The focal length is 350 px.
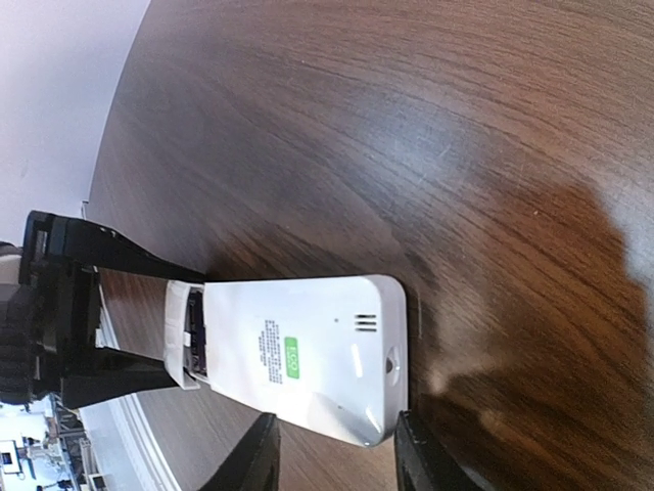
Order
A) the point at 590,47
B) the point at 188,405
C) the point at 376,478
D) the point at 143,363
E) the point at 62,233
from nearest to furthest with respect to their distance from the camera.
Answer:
the point at 590,47, the point at 376,478, the point at 62,233, the point at 143,363, the point at 188,405

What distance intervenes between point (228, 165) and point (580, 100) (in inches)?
6.64

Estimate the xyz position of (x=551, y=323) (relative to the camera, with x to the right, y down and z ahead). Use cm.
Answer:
(5.8, 2.1, 7.8)

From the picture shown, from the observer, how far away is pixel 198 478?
0.669ft

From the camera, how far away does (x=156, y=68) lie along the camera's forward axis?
0.314 m

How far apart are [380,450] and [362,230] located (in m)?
0.080

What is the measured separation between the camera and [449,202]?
0.100 metres

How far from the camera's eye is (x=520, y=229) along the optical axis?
0.085 m

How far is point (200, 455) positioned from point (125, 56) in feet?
2.006

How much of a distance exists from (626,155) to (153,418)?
14.15 inches

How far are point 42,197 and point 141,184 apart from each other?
0.450 meters

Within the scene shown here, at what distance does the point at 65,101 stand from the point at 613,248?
714 millimetres

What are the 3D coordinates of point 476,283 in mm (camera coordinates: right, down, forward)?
(41, 12, 93)

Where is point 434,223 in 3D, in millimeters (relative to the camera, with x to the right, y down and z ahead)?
(32, -6, 103)

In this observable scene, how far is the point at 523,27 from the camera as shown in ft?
0.272

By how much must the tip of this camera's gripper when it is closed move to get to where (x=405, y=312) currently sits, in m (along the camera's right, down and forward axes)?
(0.021, -0.034, 0.010)

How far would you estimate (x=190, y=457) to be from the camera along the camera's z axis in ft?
0.689

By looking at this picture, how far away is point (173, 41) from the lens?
0.291 m

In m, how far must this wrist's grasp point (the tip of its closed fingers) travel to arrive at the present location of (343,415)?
0.007

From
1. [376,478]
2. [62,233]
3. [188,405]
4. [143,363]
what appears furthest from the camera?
[188,405]

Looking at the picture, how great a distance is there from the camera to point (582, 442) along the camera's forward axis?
0.217 ft

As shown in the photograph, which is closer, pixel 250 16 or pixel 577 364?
pixel 577 364

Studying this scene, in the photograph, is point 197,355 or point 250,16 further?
point 250,16

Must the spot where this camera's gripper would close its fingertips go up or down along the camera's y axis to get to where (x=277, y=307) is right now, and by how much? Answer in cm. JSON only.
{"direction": "up", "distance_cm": 3.2}

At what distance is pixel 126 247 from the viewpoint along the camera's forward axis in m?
0.153

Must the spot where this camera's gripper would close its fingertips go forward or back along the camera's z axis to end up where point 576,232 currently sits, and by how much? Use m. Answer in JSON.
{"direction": "back", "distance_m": 0.017}
